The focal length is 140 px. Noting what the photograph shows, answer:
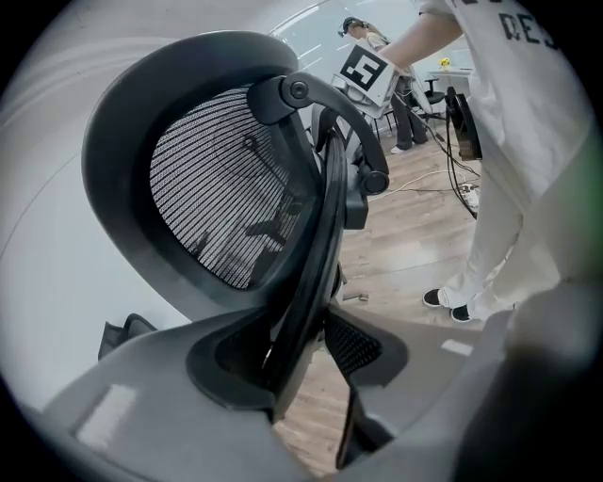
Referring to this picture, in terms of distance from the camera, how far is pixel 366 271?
3.130 ft

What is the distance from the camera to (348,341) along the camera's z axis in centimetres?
7.6

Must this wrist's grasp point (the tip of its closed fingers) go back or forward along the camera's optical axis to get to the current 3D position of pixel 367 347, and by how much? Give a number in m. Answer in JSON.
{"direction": "back", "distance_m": 0.051}

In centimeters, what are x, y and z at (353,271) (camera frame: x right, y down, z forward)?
(40.2, 25.0, 100.8)

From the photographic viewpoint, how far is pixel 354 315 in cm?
8.4

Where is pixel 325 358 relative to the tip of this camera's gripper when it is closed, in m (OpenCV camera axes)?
(0.157, 0.724, 0.639)

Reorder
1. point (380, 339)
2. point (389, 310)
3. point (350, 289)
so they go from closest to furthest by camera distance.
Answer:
point (380, 339) < point (389, 310) < point (350, 289)

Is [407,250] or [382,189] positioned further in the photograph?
[407,250]

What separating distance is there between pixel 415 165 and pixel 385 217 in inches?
32.61

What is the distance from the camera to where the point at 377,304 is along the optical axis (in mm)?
782

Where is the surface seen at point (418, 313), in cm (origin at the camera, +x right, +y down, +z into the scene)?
(65.8, 41.6, 59.7)

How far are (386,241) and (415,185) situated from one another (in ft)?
2.209

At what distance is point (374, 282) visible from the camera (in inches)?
34.61

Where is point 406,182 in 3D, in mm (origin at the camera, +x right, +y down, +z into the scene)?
(1049, -554, 1154)

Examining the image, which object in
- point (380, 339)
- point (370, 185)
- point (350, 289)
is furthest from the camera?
point (350, 289)

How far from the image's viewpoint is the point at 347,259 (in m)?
1.093

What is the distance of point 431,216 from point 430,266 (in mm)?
425

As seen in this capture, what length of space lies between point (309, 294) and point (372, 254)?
105.4 cm

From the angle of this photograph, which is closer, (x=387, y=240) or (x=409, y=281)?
(x=409, y=281)

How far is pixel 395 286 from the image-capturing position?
2.547 feet

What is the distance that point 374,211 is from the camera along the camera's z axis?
3.961ft

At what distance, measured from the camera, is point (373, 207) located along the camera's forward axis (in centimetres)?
124.1

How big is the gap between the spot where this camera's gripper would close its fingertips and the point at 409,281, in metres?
0.949

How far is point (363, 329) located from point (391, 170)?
5.973 ft

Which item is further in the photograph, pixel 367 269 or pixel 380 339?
pixel 367 269

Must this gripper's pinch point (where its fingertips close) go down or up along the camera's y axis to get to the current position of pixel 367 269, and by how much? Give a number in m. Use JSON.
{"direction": "down", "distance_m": 0.175}

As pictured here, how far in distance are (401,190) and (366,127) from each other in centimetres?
130.0
